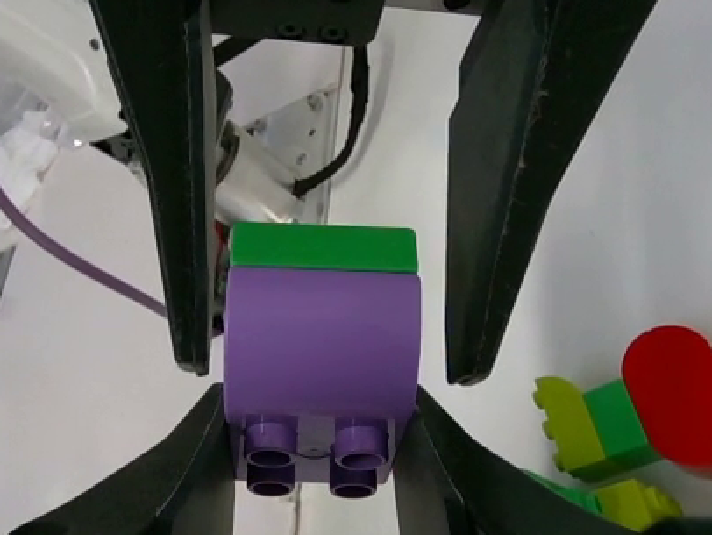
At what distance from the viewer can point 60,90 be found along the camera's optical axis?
0.391 meters

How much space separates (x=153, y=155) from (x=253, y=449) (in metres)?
0.051

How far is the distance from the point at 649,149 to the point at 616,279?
0.077 metres

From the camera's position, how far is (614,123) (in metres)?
0.403

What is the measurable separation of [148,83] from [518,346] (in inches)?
12.24

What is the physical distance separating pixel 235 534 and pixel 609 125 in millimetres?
343

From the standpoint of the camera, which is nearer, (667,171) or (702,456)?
(702,456)

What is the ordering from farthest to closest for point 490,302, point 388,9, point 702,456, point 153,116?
point 388,9 → point 702,456 → point 490,302 → point 153,116

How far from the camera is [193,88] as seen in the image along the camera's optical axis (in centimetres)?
10.8

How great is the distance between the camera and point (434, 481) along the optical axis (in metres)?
0.094

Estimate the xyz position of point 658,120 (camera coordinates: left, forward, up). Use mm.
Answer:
(-166, 388, 81)

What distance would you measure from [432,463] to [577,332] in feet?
0.941

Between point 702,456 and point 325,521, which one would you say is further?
point 325,521

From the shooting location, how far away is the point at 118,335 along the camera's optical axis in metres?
0.623

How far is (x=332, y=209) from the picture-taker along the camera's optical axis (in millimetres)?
522

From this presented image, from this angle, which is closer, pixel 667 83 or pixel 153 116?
pixel 153 116

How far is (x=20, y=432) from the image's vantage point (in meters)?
0.663

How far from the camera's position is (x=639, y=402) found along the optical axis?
301mm

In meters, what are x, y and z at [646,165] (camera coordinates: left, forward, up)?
(-0.157, 0.381, 0.055)

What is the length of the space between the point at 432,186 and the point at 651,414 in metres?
0.222

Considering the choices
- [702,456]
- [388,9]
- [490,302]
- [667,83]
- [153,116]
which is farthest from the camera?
[388,9]

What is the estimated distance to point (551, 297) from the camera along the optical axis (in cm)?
38.3

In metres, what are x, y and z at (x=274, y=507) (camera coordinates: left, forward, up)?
(0.052, 0.433, -0.154)
